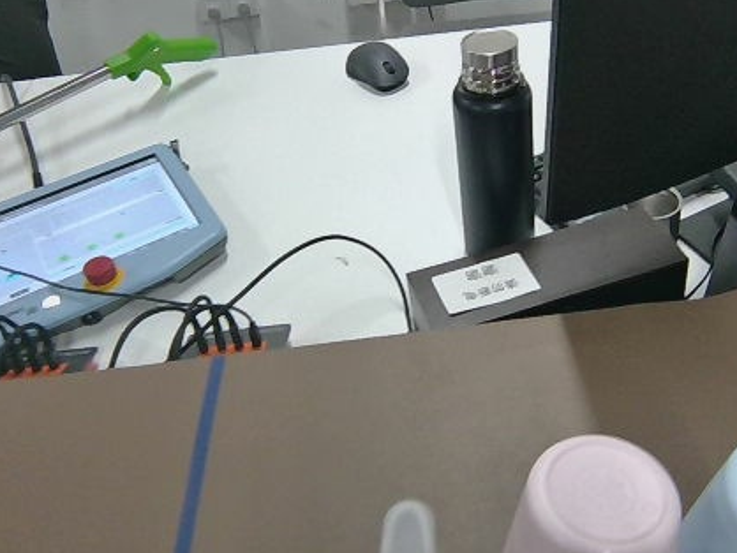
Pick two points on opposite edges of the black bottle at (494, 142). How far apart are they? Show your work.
True size ≈ 6.5 cm
Opposite edges: (458, 143), (532, 141)
Size in the image = √((532 - 458)² + (143 - 141)²) = 74 px
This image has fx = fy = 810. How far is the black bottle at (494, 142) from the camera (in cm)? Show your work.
Depth = focal length · true size / size in the image = 810 · 6.5 / 74 = 71.1 cm
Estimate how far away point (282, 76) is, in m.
1.129
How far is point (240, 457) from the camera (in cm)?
51.8
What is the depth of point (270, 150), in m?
0.982
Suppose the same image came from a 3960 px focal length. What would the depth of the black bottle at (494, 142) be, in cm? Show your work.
Depth = focal length · true size / size in the image = 3960 · 6.5 / 74 = 347.8 cm
